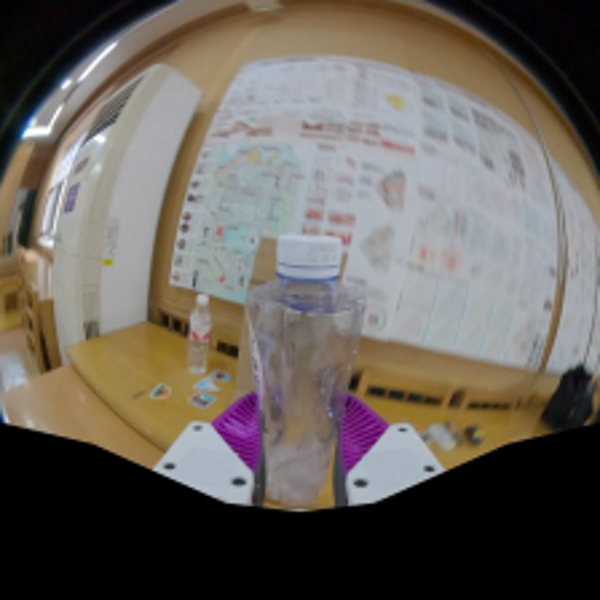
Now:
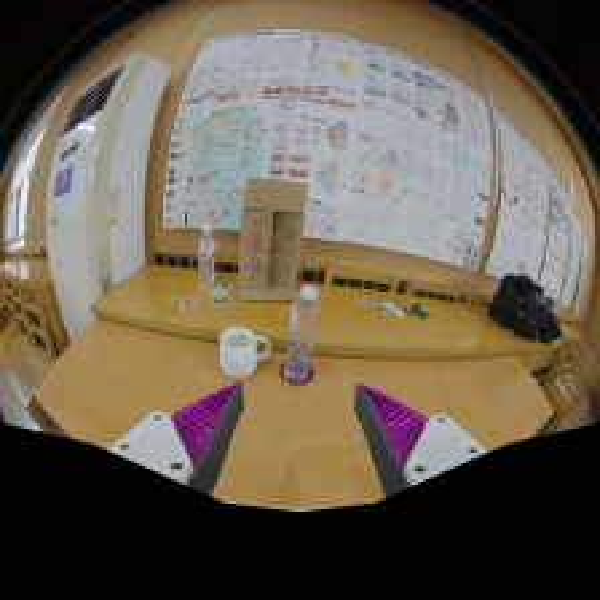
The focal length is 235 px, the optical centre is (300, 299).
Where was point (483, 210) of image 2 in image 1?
[552, 289]
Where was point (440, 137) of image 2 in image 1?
[510, 196]
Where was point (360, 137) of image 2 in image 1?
[421, 193]
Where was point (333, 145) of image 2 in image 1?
[386, 202]
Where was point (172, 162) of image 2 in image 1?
[189, 205]
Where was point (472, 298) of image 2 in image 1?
[527, 400]
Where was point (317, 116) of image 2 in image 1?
[366, 161]
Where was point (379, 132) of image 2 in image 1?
[443, 187]
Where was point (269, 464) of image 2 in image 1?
out of view
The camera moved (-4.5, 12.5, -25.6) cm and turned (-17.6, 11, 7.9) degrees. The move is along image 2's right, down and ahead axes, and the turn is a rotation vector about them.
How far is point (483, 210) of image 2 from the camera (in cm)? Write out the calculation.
In image 1: (552, 289)
Lens distortion: too large to triangulate
Estimated depth ~ 90.8 cm
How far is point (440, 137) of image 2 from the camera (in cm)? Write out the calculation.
In image 1: (510, 196)
Lens distortion: too large to triangulate
Estimated depth ~ 76.4 cm
